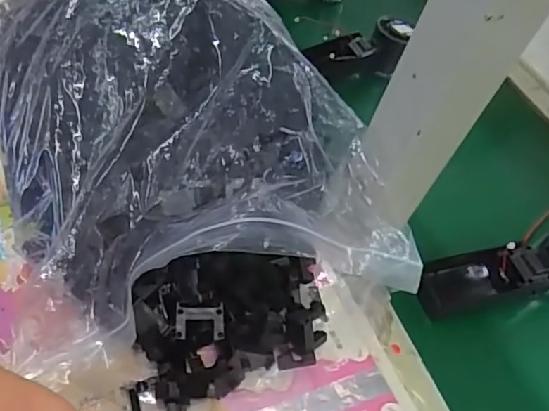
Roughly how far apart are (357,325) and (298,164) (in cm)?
16.3

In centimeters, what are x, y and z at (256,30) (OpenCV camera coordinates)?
(-1.4, -12.5, 37.0)

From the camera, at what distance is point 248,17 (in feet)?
1.239

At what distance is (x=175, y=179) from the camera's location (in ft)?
1.126

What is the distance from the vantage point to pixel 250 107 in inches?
13.52

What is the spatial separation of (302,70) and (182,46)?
89 mm

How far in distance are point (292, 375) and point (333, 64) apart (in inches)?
14.15

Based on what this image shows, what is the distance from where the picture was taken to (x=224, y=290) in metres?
0.393

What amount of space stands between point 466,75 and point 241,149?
0.435 ft

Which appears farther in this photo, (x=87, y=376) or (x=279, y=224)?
(x=87, y=376)

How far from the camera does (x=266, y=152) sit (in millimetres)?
333

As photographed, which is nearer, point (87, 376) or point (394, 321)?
point (87, 376)

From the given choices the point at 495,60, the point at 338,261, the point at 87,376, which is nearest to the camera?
the point at 495,60

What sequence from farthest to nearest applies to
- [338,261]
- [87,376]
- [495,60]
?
[87,376], [338,261], [495,60]

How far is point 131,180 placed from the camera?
344 mm

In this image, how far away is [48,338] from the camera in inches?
14.85

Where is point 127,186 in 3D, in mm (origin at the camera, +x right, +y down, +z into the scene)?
(-102, -13, 345)

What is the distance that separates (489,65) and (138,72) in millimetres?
220

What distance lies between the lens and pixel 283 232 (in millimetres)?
301

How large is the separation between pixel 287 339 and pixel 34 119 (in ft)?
0.835

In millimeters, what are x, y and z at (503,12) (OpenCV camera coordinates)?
(107, -93, 270)

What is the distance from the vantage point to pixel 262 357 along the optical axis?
37.7 cm

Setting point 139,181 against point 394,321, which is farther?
point 394,321
